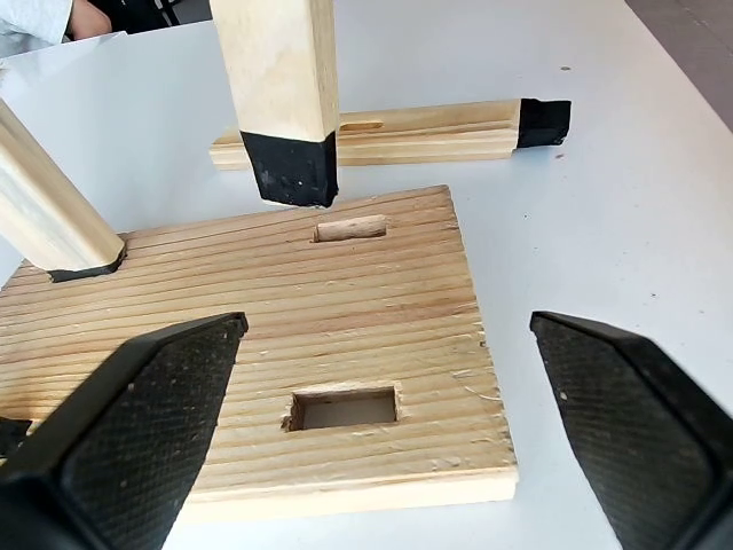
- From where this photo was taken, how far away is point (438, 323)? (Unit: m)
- I'd say 0.135 metres.
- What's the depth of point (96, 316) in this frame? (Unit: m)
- Approximately 0.167 metres.
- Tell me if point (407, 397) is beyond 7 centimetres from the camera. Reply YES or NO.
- YES
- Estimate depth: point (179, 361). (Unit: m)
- I'd say 0.069 metres.
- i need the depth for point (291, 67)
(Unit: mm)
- I'd say 123 millimetres.
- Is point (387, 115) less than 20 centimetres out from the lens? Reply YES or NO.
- NO
